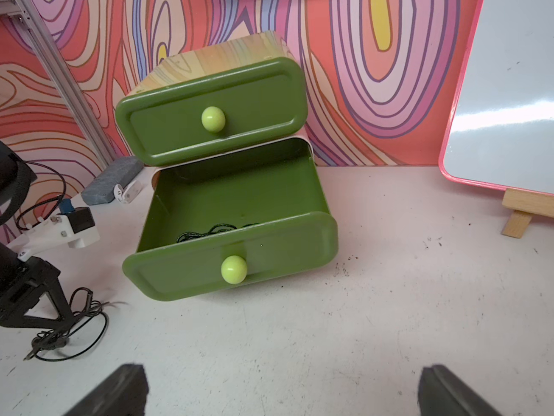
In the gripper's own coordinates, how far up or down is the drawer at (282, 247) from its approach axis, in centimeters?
5.6 cm down

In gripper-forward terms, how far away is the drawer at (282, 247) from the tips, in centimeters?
17.0 cm

